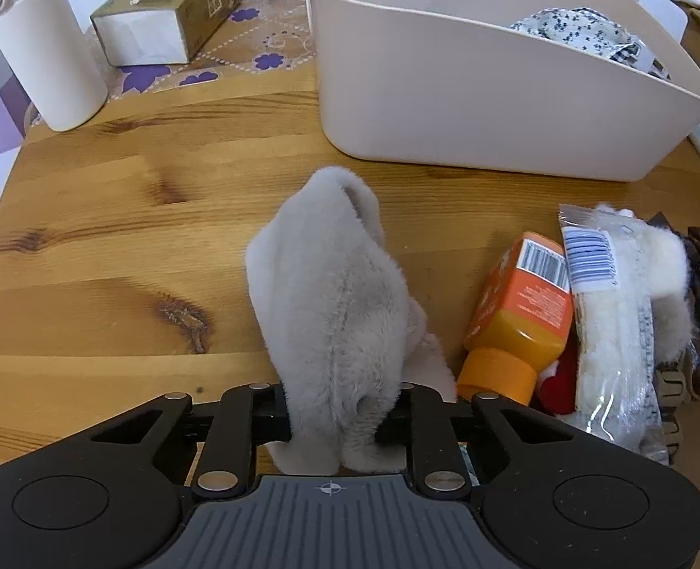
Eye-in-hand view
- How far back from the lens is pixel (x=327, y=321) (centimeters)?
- About 10.2cm from the camera.
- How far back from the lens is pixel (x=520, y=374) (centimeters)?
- About 14.3cm from the camera.
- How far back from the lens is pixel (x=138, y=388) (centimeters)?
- About 17.2cm from the camera.
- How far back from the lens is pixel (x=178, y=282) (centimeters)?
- About 19.6cm from the camera.
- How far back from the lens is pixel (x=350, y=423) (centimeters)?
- About 10.0cm from the camera.
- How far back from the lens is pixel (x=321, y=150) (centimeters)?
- About 23.6cm from the camera.
